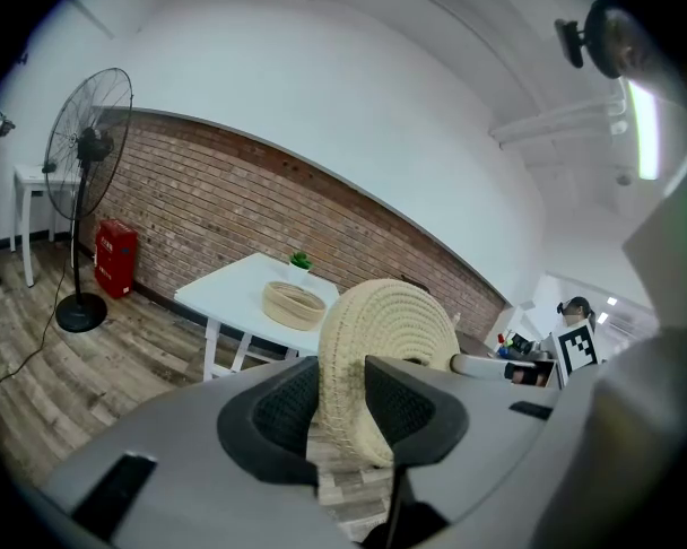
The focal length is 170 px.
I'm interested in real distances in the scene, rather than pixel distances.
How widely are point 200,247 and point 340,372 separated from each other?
136.7cm

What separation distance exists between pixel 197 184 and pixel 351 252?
123.0 cm

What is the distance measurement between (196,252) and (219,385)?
137.9 centimetres

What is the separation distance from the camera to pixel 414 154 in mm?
1030

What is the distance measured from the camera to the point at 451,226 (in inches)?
49.08

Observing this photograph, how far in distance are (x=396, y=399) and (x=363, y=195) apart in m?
1.271

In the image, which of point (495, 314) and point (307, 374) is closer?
point (307, 374)

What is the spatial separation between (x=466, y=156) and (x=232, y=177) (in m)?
1.853

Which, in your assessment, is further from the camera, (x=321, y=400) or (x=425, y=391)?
(x=321, y=400)

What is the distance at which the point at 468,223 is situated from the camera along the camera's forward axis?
1277 mm

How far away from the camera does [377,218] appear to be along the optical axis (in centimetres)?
124.0

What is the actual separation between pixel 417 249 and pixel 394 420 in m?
1.473

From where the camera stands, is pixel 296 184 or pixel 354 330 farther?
pixel 296 184

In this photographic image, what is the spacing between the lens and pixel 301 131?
2.790 ft

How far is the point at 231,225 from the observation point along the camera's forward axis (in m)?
1.009

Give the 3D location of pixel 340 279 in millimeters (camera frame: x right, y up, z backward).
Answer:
(-21, -39, -1299)

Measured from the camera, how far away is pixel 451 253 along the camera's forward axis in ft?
4.884

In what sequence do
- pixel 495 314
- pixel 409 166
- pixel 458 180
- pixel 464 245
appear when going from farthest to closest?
pixel 495 314 → pixel 464 245 → pixel 458 180 → pixel 409 166

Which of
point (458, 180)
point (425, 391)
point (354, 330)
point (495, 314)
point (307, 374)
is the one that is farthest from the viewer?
point (495, 314)

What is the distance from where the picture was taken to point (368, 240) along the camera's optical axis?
1.268m

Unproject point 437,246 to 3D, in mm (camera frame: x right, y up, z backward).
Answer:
(853, 248, -1424)

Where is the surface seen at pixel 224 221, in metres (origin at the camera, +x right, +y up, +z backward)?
(-0.813, 0.358, -0.991)

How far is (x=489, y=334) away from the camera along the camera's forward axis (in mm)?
2041
